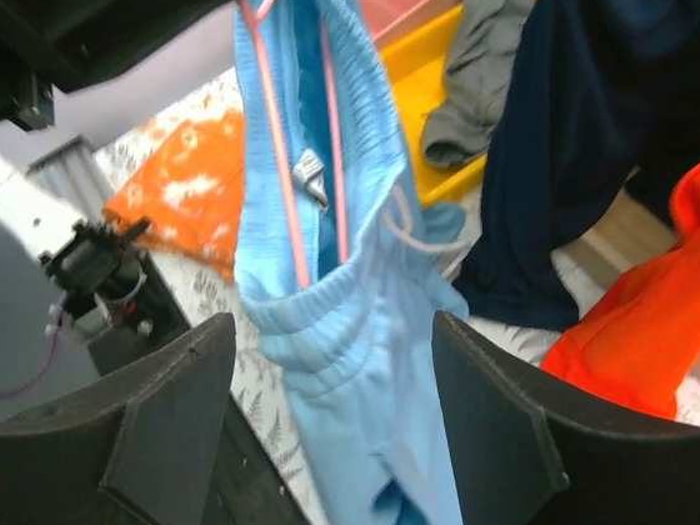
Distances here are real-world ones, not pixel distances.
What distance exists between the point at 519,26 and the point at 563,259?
0.355 meters

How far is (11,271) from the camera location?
69.1 centimetres

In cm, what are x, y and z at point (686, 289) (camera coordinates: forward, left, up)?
(29.5, -20.1, -1.6)

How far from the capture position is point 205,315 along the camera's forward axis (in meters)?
0.614

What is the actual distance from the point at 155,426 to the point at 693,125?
575 millimetres

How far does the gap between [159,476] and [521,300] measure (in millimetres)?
496

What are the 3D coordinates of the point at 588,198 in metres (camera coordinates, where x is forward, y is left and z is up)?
(0.496, -0.239, 0.065)

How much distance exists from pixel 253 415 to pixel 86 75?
0.454 metres

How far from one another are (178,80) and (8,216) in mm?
443

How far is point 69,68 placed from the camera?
15.4 centimetres

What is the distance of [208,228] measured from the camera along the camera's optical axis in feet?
2.037

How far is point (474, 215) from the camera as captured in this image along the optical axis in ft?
2.052

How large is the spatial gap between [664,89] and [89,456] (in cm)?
47.1

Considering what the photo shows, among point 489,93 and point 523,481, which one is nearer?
point 523,481

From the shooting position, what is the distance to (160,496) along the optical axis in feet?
0.282

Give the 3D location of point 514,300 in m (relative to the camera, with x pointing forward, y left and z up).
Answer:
(0.532, -0.177, -0.041)

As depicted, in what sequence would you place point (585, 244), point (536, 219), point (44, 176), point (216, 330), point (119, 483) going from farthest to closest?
point (44, 176)
point (585, 244)
point (536, 219)
point (216, 330)
point (119, 483)

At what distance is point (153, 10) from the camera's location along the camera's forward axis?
15.8 centimetres

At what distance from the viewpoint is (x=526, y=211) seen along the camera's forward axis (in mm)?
416

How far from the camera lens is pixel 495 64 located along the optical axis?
668 mm

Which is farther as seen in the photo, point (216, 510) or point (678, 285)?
point (216, 510)

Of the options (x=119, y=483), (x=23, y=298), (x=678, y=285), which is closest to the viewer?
(x=119, y=483)

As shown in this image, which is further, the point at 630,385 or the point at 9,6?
the point at 630,385
